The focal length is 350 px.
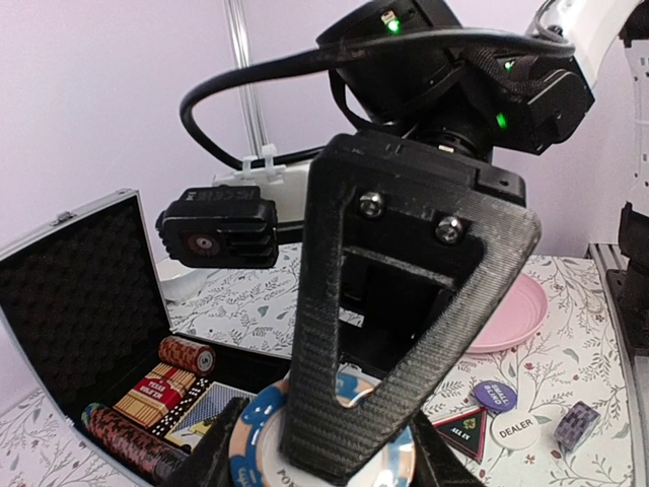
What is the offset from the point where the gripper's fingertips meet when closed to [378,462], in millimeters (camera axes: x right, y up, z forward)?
(12, 3, -30)

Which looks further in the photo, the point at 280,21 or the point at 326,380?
the point at 280,21

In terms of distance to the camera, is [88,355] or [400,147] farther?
[88,355]

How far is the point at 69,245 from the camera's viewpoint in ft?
0.959

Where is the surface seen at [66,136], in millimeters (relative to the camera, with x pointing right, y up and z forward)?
(-416, 167, 442)

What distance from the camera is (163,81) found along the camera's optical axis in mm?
589

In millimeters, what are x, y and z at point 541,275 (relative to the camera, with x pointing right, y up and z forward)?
(348, -58, 470)

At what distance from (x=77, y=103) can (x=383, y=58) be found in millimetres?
554

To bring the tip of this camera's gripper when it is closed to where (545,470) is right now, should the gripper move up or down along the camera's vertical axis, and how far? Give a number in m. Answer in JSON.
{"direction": "down", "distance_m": 0.141}

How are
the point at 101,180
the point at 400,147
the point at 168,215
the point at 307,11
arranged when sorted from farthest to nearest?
the point at 307,11, the point at 101,180, the point at 168,215, the point at 400,147

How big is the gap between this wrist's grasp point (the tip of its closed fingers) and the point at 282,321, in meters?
0.412

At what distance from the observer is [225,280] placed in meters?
0.651

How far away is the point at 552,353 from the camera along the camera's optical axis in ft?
1.055

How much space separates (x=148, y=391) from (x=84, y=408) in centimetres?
8.4

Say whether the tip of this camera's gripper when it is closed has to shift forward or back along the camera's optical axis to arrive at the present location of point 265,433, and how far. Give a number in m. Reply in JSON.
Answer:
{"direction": "back", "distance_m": 0.027}

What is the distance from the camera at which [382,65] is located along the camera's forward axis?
14.2 cm

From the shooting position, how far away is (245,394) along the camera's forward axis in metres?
0.330

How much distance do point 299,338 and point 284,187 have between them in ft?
0.272

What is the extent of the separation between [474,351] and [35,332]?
467 millimetres

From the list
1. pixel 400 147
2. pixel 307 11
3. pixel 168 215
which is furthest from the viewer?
pixel 307 11

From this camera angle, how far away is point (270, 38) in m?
0.704

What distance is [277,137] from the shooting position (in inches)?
31.70

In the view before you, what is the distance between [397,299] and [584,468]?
0.898 ft

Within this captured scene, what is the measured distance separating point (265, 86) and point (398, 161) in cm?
76.1

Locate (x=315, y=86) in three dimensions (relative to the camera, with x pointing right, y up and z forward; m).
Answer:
(-0.011, 0.328, 0.698)

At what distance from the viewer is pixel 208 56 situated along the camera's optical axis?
67.5 cm

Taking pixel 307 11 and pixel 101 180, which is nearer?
pixel 101 180
